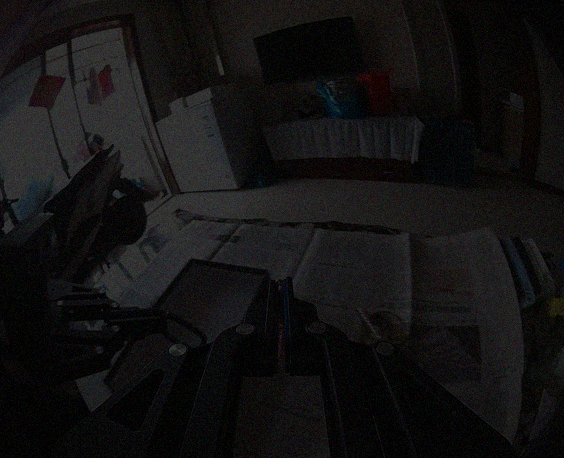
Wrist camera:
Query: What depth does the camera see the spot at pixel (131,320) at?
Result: 5.4 inches
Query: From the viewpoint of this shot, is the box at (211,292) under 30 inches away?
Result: yes
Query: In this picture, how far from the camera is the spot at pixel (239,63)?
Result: 63.6 inches
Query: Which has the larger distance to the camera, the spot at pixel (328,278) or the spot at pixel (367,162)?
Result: the spot at pixel (367,162)
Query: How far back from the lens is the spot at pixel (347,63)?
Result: 50.4 inches
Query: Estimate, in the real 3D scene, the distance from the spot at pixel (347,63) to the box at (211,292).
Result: 72.2 inches
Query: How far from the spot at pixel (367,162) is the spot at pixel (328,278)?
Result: 53.6 inches
